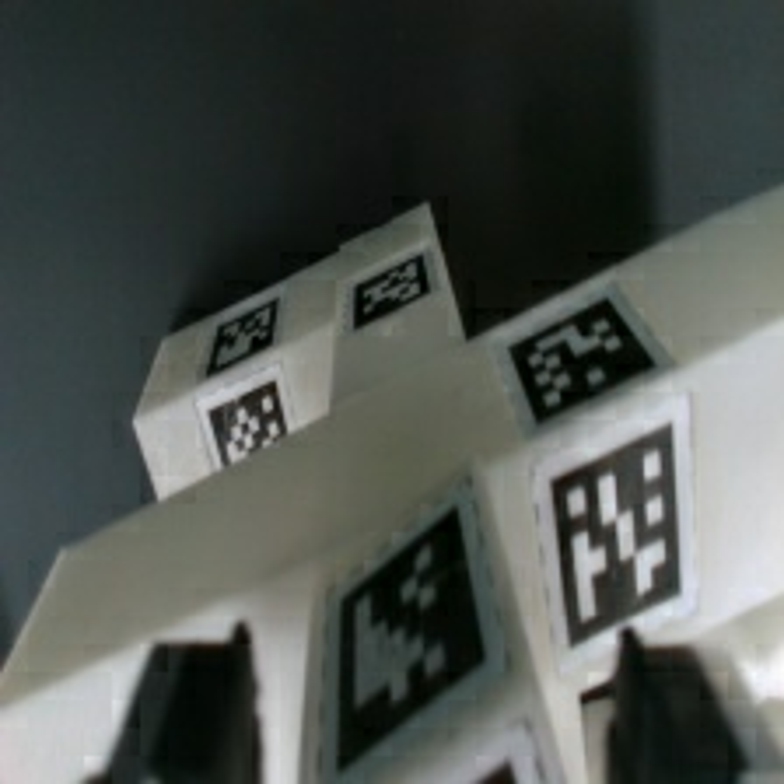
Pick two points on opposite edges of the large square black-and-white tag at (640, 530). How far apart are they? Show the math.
Actual size ≈ 2.5 cm
Edges: (545, 535), (692, 528)
Size in the image = √((692 - 545)² + (535 - 528)²) = 147 px
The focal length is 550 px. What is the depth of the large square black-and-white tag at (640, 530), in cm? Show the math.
Distance = focal length · actual size / size in the image = 550 · 2.5 / 147 = 9.4 cm
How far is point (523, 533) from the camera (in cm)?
9.0
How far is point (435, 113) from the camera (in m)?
0.171
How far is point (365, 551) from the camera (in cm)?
8.8
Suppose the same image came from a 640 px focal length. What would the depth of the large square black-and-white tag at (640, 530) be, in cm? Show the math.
Distance = focal length · actual size / size in the image = 640 · 2.5 / 147 = 10.9 cm
